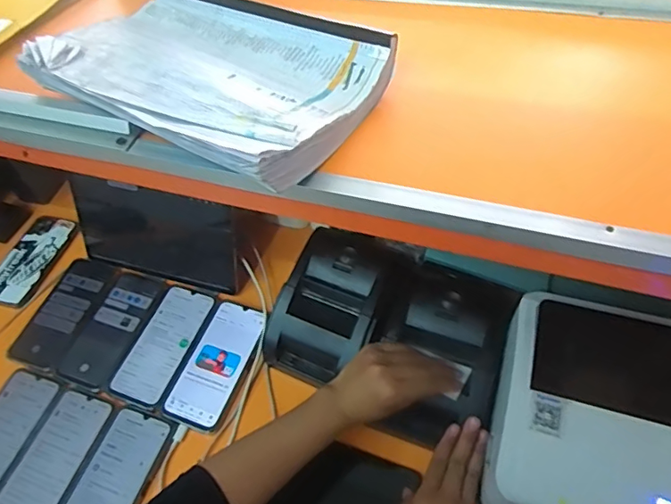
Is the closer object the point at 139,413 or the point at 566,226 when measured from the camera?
the point at 566,226

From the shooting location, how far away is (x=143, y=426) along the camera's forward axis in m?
0.624

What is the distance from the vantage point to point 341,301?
0.618 metres

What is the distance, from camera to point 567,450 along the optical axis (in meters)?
0.440

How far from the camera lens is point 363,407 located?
0.511 m

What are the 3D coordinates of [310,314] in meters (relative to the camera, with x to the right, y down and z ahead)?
(-0.030, 0.075, 0.628)

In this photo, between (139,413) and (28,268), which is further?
(28,268)

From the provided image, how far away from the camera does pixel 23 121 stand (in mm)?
489

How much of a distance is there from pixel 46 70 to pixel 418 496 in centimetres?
52.0

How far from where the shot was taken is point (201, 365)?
2.185 feet

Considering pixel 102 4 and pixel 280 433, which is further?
pixel 102 4

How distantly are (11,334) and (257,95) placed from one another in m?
0.556

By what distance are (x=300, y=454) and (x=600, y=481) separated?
255mm

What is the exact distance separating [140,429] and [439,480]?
35.3 centimetres

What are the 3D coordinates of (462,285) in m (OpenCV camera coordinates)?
(0.144, 0.037, 0.596)

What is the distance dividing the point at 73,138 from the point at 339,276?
1.047 feet

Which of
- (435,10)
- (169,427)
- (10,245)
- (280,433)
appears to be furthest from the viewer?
(10,245)

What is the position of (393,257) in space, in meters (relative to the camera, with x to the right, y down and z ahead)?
(0.069, 0.006, 0.616)

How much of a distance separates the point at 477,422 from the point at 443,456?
0.049 metres

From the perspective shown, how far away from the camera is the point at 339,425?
20.41 inches

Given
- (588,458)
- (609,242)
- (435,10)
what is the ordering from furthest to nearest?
(435,10)
(588,458)
(609,242)

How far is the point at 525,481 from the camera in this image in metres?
0.442

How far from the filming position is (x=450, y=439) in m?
0.536
